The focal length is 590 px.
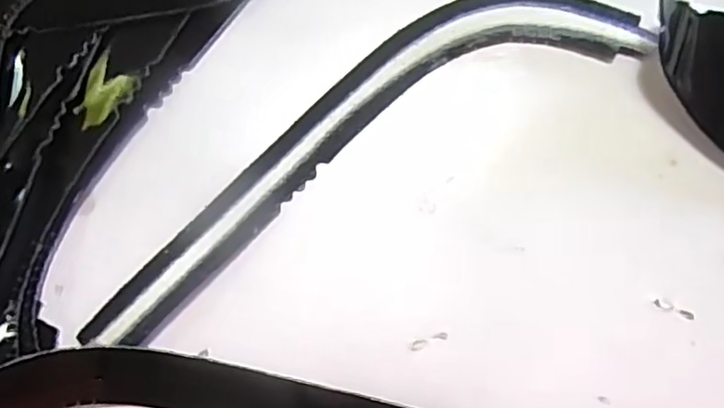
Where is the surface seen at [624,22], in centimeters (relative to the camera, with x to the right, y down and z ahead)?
(8.5, -5.9, 19.2)

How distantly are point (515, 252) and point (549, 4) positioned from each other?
0.272 feet

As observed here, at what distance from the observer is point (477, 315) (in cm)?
18.2

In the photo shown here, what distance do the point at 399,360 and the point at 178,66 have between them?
0.122m

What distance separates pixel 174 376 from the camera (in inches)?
7.18

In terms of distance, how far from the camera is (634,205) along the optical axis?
18.4 cm

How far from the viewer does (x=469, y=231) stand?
186mm

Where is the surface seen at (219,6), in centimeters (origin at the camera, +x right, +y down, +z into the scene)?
(-4.9, -6.7, 19.8)

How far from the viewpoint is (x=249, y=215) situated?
18.8cm

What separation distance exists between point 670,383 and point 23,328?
0.650 ft

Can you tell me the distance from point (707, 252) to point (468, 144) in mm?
79

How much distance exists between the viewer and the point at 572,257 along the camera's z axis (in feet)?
0.599

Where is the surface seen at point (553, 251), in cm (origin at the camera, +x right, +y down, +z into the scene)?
(5.9, 1.5, 18.3)

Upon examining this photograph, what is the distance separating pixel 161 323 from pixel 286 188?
0.189 feet

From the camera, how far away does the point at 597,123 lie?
18.9 cm

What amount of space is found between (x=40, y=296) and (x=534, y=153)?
0.541ft

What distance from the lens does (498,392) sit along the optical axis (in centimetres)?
17.7

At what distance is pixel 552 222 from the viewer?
184 millimetres
